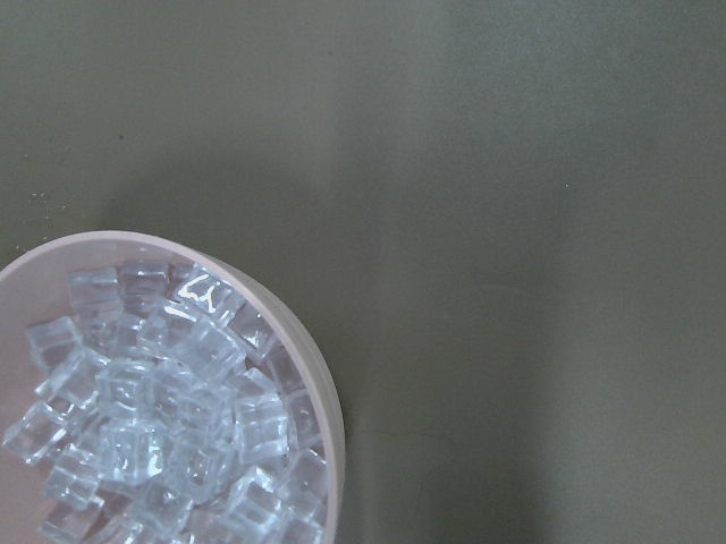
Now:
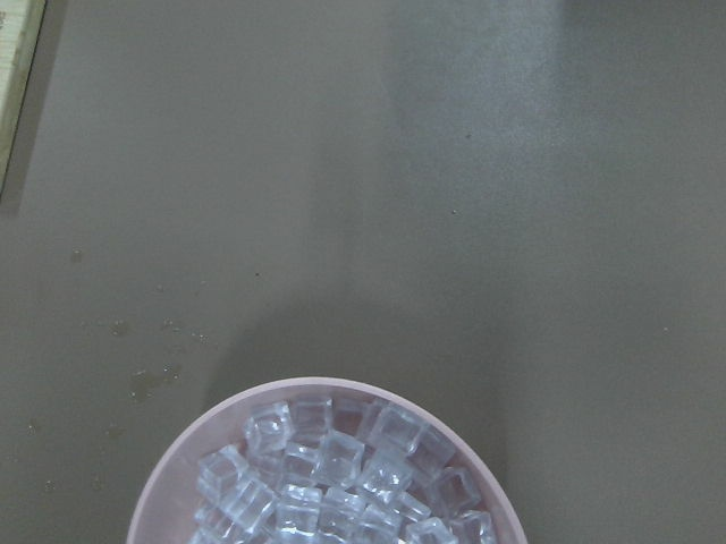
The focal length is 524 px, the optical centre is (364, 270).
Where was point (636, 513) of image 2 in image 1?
[519, 398]
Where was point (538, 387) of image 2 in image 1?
[418, 257]
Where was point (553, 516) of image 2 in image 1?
[428, 399]
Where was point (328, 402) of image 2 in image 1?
[161, 269]
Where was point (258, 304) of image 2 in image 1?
[122, 170]
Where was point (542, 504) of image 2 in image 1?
[417, 387]
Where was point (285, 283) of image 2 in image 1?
[149, 146]
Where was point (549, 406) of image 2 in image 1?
[430, 279]
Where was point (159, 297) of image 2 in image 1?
[24, 166]
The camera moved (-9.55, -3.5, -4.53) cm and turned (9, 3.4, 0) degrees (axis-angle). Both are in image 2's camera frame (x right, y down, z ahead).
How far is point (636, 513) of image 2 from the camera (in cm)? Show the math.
In image 1: (519, 398)
Lens distortion: small
With the camera's turn undone = (519, 398) rotated by (-9, -3.4, 0) degrees = (493, 487)
Disparity in x = 493 - 636 = -143 px
Pixels from centre = 493 - 364 = 129 px
Depth = (focal length * move right - pixels from centre * move ahead) / disparity = (524 * (-9.55) - 129 * (-4.53)) / (-143) = (-5004.2 - (-584.37)) / (-143) = -4419.83 / (-143) = 30.9 cm
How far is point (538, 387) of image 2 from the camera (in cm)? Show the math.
In image 1: (418, 257)
Lens distortion: small
With the camera's turn undone = (418, 257) rotated by (-9, -3.4, 0) degrees = (387, 340)
Disparity in x = 387 - 538 = -151 px
Pixels from centre = 387 - 364 = 23 px
Depth = (focal length * move right - pixels from centre * move ahead) / disparity = (524 * (-9.55) - 23 * (-4.53)) / (-151) = (-5004.2 - (-104.19)) / (-151) = -4900.01 / (-151) = 32.5 cm
